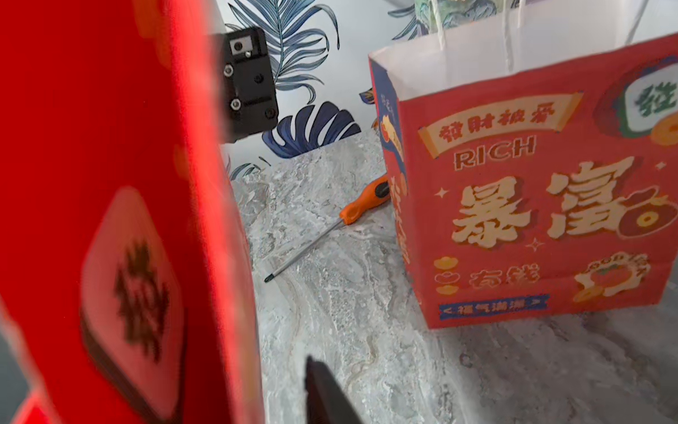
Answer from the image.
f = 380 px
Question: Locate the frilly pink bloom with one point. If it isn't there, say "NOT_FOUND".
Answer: NOT_FOUND

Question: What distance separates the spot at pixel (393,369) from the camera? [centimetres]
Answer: 44.5

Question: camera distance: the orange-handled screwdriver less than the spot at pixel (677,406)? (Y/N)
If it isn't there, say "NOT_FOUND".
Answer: N

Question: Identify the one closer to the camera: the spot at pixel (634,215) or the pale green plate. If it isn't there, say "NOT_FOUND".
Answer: NOT_FOUND

